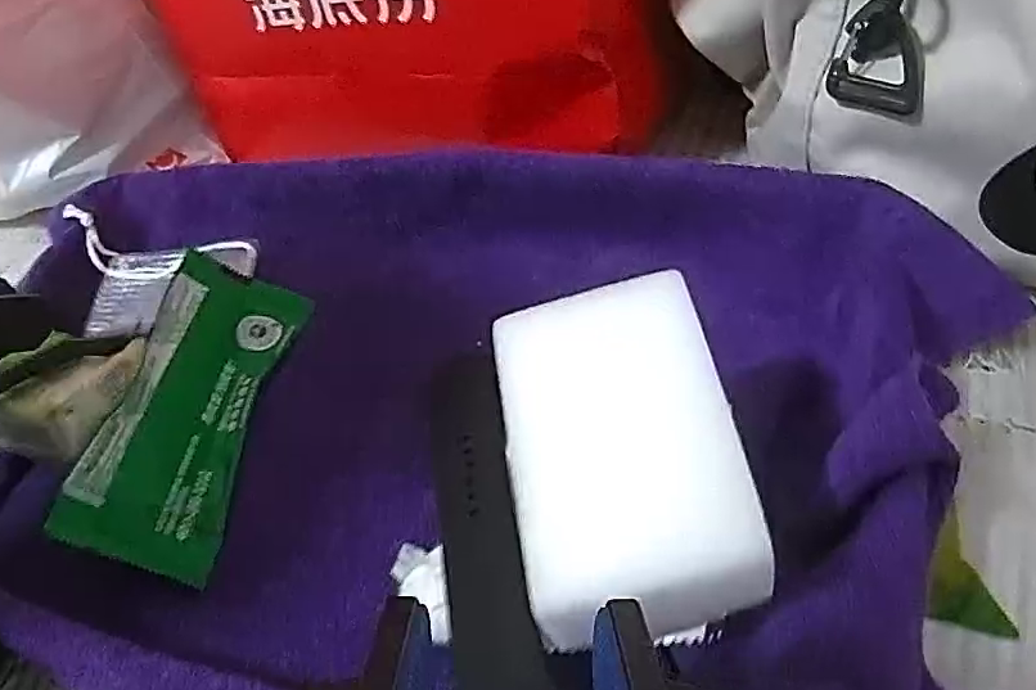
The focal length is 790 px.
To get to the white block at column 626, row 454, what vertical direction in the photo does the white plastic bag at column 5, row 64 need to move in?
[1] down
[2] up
[1]
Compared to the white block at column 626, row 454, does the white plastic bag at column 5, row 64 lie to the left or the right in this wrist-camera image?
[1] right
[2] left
[2]
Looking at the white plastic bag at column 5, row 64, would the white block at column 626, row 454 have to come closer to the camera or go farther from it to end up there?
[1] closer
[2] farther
[2]
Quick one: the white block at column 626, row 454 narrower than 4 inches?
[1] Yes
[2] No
[1]
